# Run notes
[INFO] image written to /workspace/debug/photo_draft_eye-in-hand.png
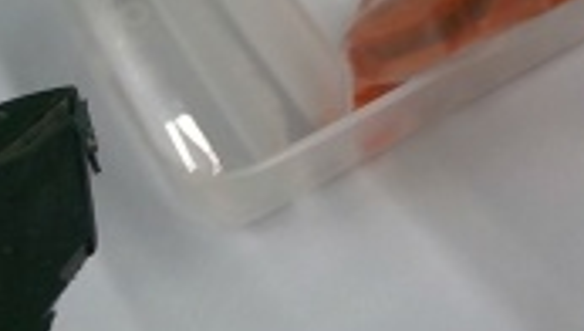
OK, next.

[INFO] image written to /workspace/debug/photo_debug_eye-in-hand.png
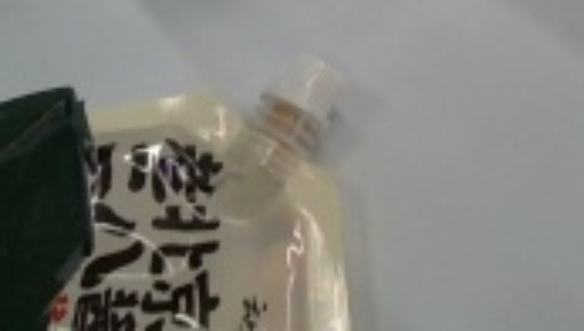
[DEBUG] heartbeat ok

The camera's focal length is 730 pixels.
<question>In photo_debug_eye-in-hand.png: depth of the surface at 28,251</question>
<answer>7.9 centimeters</answer>
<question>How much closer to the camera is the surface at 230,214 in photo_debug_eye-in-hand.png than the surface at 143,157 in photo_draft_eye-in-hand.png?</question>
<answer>7.0 centimeters</answer>
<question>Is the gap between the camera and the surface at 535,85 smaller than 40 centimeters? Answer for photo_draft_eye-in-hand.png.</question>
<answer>yes</answer>
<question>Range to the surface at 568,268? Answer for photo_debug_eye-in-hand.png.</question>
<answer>19.7 centimeters</answer>
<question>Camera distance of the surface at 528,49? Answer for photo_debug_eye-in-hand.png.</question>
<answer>23.4 centimeters</answer>
